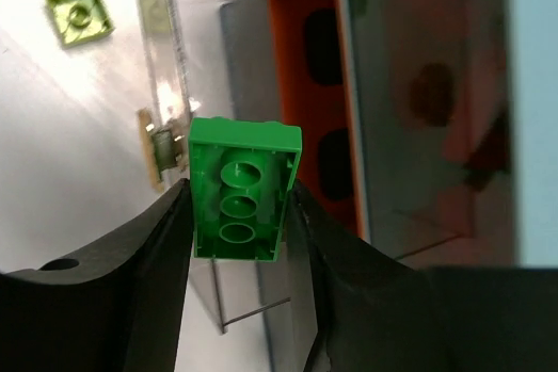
Query: Locate a dark green brick with one point.
Result: [241, 189]
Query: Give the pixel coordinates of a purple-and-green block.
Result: I'd need a view that shows the purple-and-green block, and this one doesn't.
